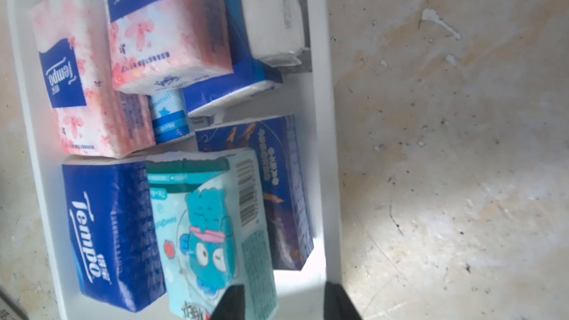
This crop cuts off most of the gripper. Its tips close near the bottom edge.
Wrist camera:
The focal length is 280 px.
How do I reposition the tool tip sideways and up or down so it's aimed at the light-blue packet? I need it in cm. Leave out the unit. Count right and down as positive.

(-2.6, -0.6)

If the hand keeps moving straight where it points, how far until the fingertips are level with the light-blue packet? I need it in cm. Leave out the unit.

2.3

